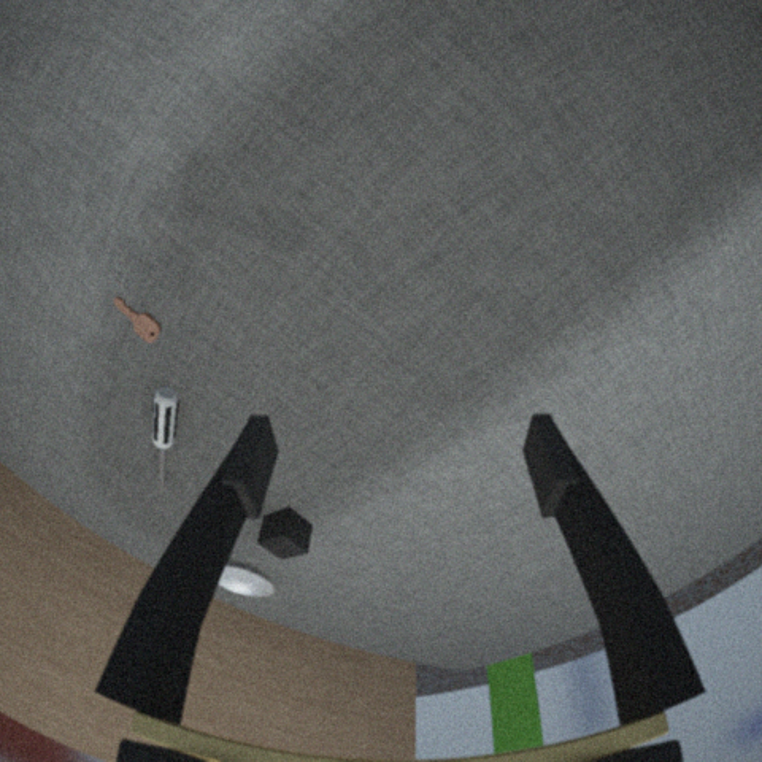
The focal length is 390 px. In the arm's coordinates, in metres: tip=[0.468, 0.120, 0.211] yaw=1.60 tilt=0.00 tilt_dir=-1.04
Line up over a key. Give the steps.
Key: pixel (140, 321)
Spot straight below the gripper: (400, 300)
Gap right in the picture ≈ -0.180 m
Gap up in the picture ≈ -0.005 m
Picture right, in the arm's axes = (cos(yaw), sin(yaw)) = (cos(1.60), sin(1.60)) = (-0.029, 1.000)
Picture up, in the arm's axes = (-sin(yaw), cos(yaw)) = (-1.000, -0.029)
Move = gap right × picture right + gap up × picture up = -0.180 × (-0.029, 1.000) + (-0.005) × (-1.000, -0.029) = (0.010, -0.180) m
Target = tip + move = (0.468, 0.120) + (0.010, -0.180) = (0.478, -0.060) m
Distance to move = √(0.010² + (-0.180)²) = 0.180 m
Already lined up (within 0.02 m)? 0.180 ≥ 0.02, so no
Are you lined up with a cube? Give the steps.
Cube: pixel (284, 534)
Spot straight below the gripper: (400, 300)
Gap right in the picture ≈ -0.104 m
Gap up in the picture ≈ -0.205 m
Picture right, in the arm's axes = (cos(yaw), sin(yaw)) = (cos(1.60), sin(1.60)) = (-0.029, 1.000)
Picture up, in the arm's axes = (-sin(yaw), cos(yaw)) = (-1.000, -0.029)
Move = gap right × picture right + gap up × picture up = -0.104 × (-0.029, 1.000) + (-0.205) × (-1.000, -0.029) = (0.208, -0.098) m
Target = tip + move = (0.468, 0.120) + (0.208, -0.098) = (0.676, 0.022) m
Distance to move = √(0.208² + (-0.098)²) = 0.230 m
Lined up (within 0.02 m)? 0.230 ≥ 0.02, so no
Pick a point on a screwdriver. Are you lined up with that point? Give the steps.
Screwdriver: pixel (164, 426)
Spot straight below the gripper: (400, 300)
Gap right in the picture ≈ -0.184 m
Gap up in the picture ≈ -0.088 m
Picture right, in the arm's axes = (cos(yaw), sin(yaw)) = (cos(1.60), sin(1.60)) = (-0.029, 1.000)
Picture up, in the arm's axes = (-sin(yaw), cos(yaw)) = (-1.000, -0.029)
Move = gap right × picture right + gap up × picture up = -0.184 × (-0.029, 1.000) + (-0.088) × (-1.000, -0.029) = (0.093, -0.181) m
Target = tip + move = (0.468, 0.120) + (0.093, -0.181) = (0.561, -0.061) m
Distance to move = √(0.093² + (-0.181)²) = 0.203 m
Lined up (within 0.02 m)? 0.203 ≥ 0.02, so no
